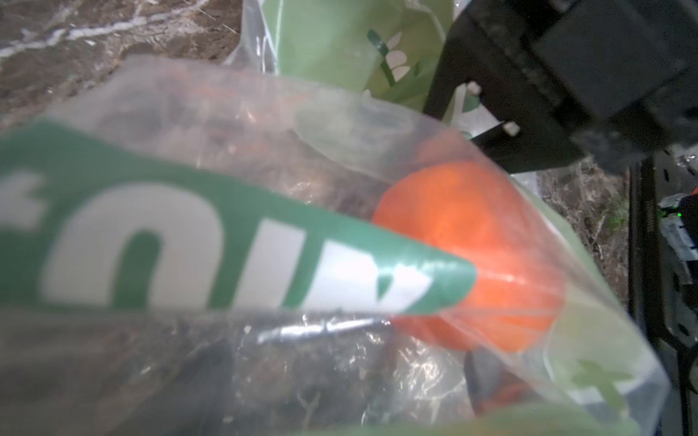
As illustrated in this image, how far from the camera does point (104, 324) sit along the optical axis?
9.5cm

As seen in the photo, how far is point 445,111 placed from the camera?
4.23 inches

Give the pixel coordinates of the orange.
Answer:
[471,246]

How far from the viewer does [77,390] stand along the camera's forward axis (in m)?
0.09

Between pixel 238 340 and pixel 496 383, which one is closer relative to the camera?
pixel 496 383

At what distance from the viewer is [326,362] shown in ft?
0.37

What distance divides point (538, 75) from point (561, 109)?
1.3 cm

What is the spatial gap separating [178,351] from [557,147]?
0.528 ft

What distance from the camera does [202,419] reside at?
3.18 inches

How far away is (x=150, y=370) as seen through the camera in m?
0.10

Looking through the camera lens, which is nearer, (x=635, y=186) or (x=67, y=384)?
(x=67, y=384)

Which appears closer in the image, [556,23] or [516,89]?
[556,23]

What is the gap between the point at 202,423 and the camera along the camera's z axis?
0.08 meters

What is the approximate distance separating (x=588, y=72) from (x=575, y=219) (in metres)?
0.19

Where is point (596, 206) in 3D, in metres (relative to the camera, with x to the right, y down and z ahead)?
(0.215, -0.008, 0.209)

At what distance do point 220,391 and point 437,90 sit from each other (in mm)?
138

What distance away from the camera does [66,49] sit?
123 millimetres

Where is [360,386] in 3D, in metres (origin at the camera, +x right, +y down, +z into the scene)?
(0.007, 0.074, 0.114)
